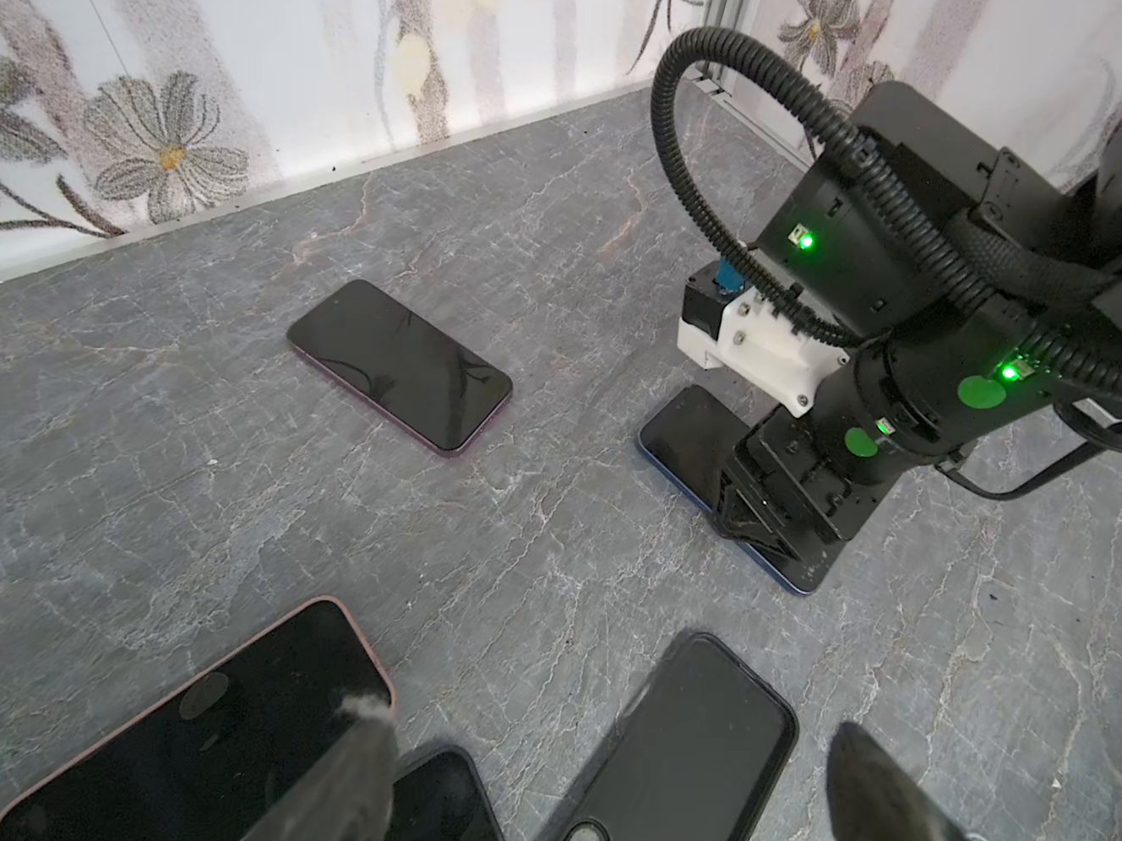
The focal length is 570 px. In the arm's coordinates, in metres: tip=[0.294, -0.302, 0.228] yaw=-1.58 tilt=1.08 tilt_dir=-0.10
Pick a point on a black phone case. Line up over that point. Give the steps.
Black phone case: at (699, 750)
Going straight down, the gripper lands at: (526, 812)
Gap right in the image ≈ 0.088 m
Gap up in the image ≈ 0.025 m
Image right, in the arm's axes = (cos(yaw), sin(yaw)) = (cos(-1.58), sin(-1.58)) = (-0.009, -1.000)
Image up, in the arm's axes = (-sin(yaw), cos(yaw)) = (1.000, -0.009)
Move = gap right × image right + gap up × image up = 0.088 × (-0.009, -1.000) + 0.025 × (1.000, -0.009) = (0.024, -0.088) m
Goal = tip + move = (0.294, -0.302) + (0.024, -0.088) = (0.318, -0.390) m
Distance to move = √(0.024² + (-0.088)²) = 0.091 m
Already lined up (within 0.02 m)? 0.091 ≥ 0.02, so no
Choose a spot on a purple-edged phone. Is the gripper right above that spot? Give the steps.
Purple-edged phone: at (405, 366)
Going straight down, the gripper lands at: (526, 812)
Gap right in the image ≈ -0.098 m
Gap up in the image ≈ 0.237 m
Image right, in the arm's axes = (cos(yaw), sin(yaw)) = (cos(-1.58), sin(-1.58)) = (-0.009, -1.000)
Image up, in the arm's axes = (-sin(yaw), cos(yaw)) = (1.000, -0.009)
Move = gap right × image right + gap up × image up = -0.098 × (-0.009, -1.000) + 0.237 × (1.000, -0.009) = (0.238, 0.096) m
Goal = tip + move = (0.294, -0.302) + (0.238, 0.096) = (0.532, -0.206) m
Distance to move = √(0.238² + 0.096²) = 0.257 m
Lined up (within 0.02 m)? 0.257 ≥ 0.02, so no
